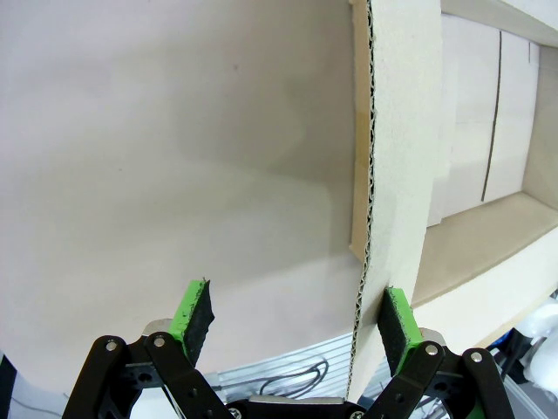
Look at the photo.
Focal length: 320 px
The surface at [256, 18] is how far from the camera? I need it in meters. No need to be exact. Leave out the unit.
0.21
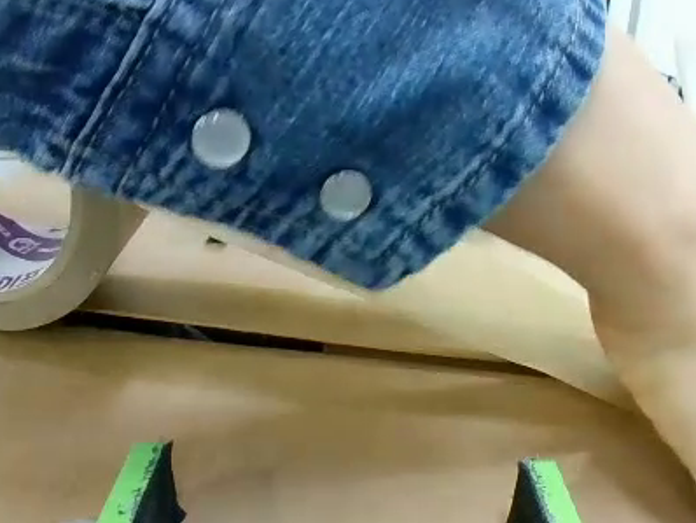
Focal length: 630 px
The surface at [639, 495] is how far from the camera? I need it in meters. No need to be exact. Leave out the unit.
0.16
